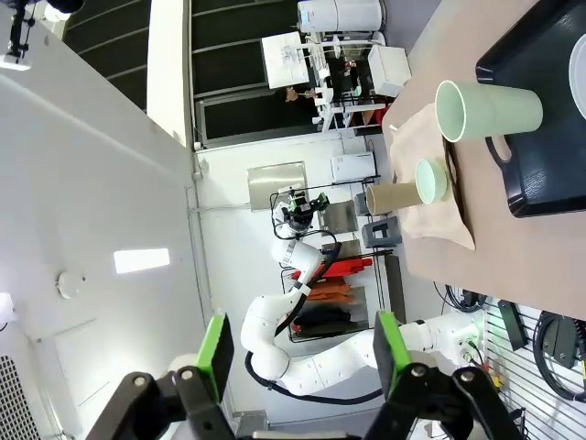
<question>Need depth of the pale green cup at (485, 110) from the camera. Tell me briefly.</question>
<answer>That's 0.37 m.</answer>
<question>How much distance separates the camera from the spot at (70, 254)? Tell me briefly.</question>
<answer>About 1.62 m.</answer>
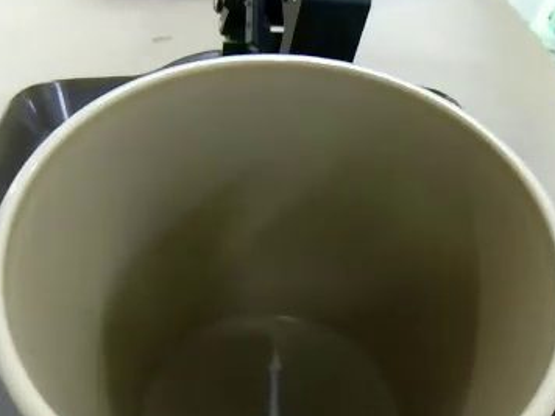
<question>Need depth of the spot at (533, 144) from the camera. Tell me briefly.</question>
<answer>That's 0.38 m.</answer>
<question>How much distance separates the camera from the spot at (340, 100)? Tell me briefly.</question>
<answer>About 0.13 m.</answer>
